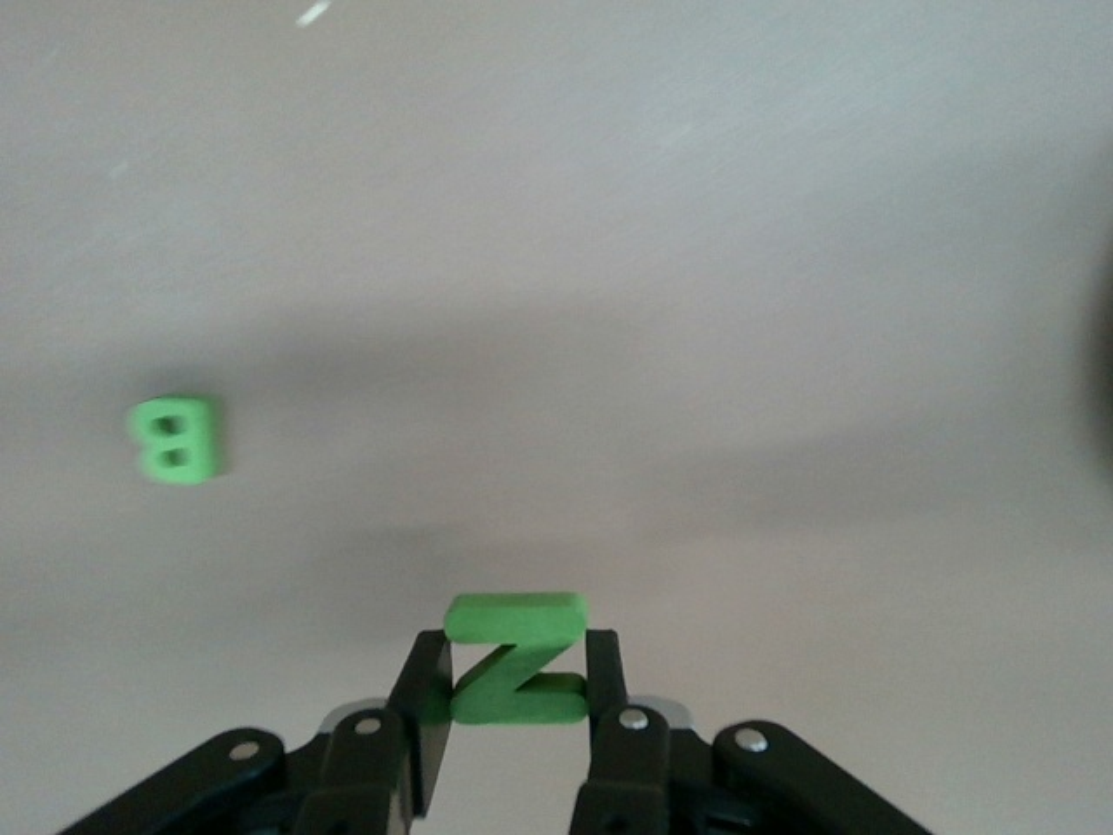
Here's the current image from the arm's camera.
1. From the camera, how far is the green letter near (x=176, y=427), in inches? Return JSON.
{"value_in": 9.2}
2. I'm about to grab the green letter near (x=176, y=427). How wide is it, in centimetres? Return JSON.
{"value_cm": 2.5}
